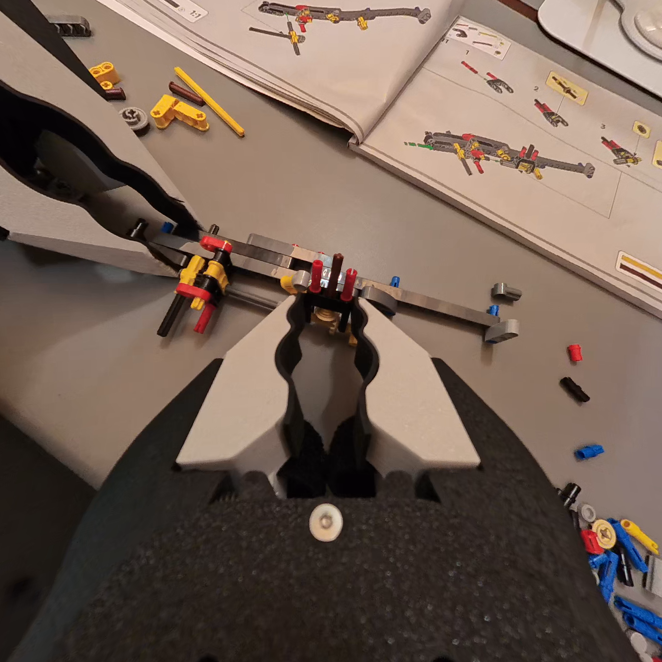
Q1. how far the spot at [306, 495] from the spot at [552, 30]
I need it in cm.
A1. 44

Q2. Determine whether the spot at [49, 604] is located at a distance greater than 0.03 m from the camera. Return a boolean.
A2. True

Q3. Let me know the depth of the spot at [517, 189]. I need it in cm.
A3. 20

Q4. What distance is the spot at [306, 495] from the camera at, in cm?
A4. 14

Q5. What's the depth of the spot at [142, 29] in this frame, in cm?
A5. 21

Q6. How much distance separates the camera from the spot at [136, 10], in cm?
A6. 21

